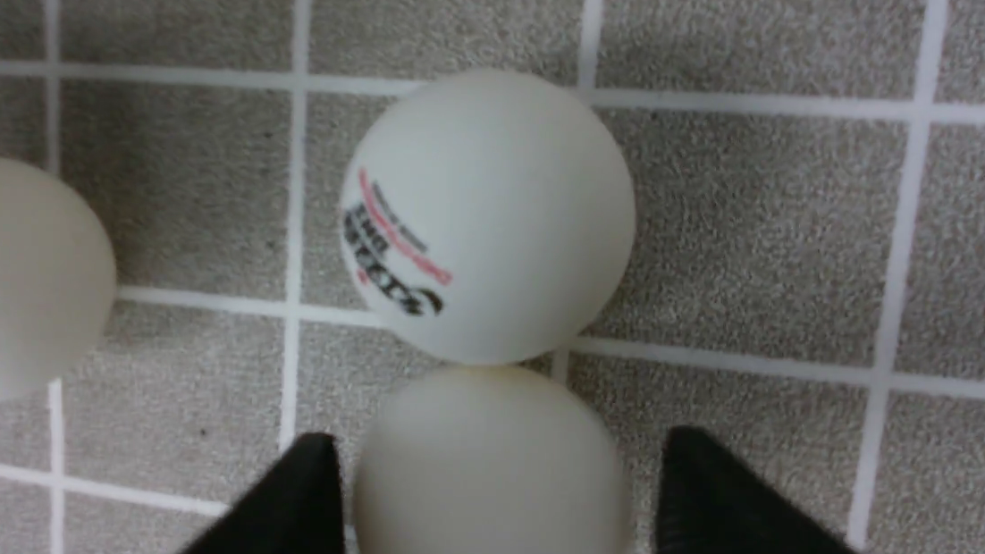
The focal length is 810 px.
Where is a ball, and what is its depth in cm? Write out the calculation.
Position in the image: (491, 198)
Edges: (358, 288), (617, 148)
Span in the image = sqrt((617 - 358)^2 + (288 - 148)^2) = 294 px
True span ≈ 3.8 cm
Distance from the camera = focal length * true span / span in the image = 810 * 3.8 / 294 = 10.5 cm
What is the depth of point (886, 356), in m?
0.125
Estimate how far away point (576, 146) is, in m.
0.099
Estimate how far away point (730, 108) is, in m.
0.125
